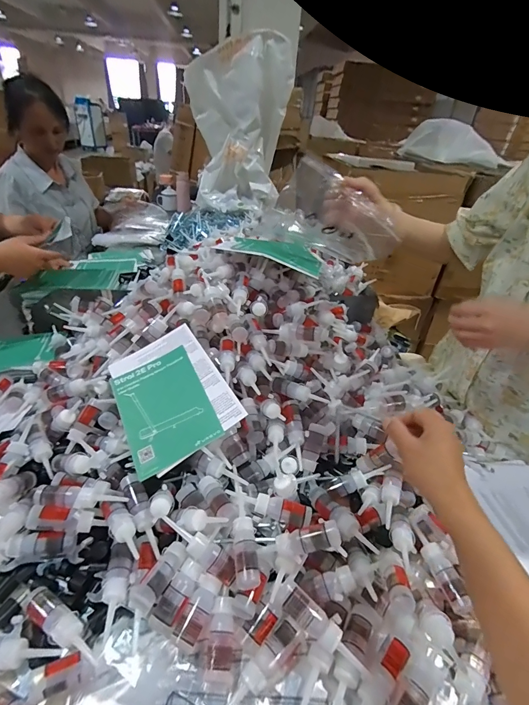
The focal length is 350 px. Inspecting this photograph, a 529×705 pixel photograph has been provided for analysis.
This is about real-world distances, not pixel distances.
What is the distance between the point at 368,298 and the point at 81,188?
1244 millimetres

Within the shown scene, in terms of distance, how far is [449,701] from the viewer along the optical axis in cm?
34.3

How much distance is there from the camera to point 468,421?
2.135ft

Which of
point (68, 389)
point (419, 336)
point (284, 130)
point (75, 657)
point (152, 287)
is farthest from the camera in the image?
point (419, 336)

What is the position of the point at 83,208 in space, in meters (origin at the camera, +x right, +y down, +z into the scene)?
(-0.733, -0.583, 1.419)

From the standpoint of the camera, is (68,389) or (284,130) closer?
(68,389)

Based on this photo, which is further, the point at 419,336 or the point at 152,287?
the point at 419,336

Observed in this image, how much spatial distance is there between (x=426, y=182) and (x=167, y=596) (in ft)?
5.43

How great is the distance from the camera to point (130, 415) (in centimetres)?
51.2

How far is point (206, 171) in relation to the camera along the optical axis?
148.3cm

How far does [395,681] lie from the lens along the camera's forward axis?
1.123 ft

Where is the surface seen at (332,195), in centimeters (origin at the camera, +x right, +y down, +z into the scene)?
(12.3, -28.6, 63.8)

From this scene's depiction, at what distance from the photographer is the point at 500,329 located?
1.560 ft

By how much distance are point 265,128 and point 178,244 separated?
74.7 centimetres

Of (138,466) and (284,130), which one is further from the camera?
(284,130)

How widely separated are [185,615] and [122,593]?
0.07 meters

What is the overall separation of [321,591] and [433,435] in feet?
0.69

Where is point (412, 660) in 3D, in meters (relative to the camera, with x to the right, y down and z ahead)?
(0.150, 0.311, 0.354)

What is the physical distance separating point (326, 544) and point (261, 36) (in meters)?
1.63

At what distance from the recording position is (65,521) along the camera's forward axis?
418 millimetres

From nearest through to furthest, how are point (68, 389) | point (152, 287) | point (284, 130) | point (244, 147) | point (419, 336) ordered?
1. point (68, 389)
2. point (152, 287)
3. point (244, 147)
4. point (284, 130)
5. point (419, 336)

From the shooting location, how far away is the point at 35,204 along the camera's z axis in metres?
1.26

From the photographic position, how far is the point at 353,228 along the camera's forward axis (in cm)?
67.1
